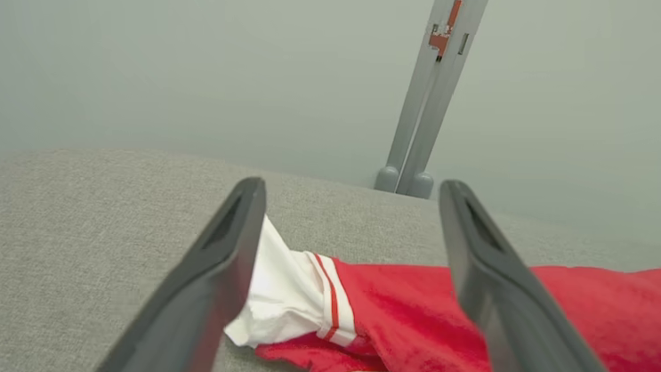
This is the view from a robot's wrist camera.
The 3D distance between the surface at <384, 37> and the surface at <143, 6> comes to 0.37m.
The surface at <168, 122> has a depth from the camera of 0.74m.
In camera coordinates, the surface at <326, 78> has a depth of 0.71m.
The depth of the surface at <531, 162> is 0.79m.
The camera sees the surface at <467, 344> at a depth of 0.26m.
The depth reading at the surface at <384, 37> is 0.68m.
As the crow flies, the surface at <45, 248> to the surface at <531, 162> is 0.75m.
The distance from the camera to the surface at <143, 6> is 0.65m.
